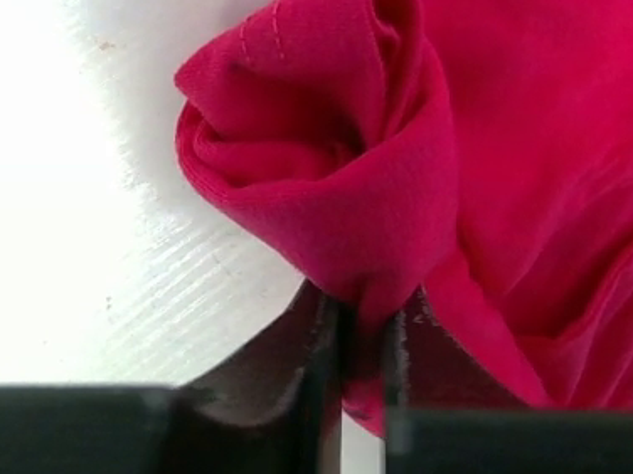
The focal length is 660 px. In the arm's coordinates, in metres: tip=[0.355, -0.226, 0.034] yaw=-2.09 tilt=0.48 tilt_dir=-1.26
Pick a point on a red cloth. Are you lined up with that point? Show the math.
Red cloth: at (613, 103)
Where the gripper would land: (351, 233)
Error right in the image ≈ 0.068 m
Error up in the image ≈ 0.028 m
Image right, in the arm's axes = (cos(yaw), sin(yaw)) = (cos(-2.09), sin(-2.09)) = (-0.496, -0.868)
Image up, in the arm's axes = (-sin(yaw), cos(yaw)) = (0.868, -0.496)
Move = error right × image right + error up × image up = 0.068 × (-0.496, -0.868) + 0.028 × (0.868, -0.496) = (-0.009, -0.073) m
Goal = tip + move = (0.355, -0.226) + (-0.009, -0.073) = (0.346, -0.299) m
Distance to move = √((-0.009)² + (-0.073)²) = 0.074 m
Lined up (within 0.02 m)? 0.074 ≥ 0.02, so no
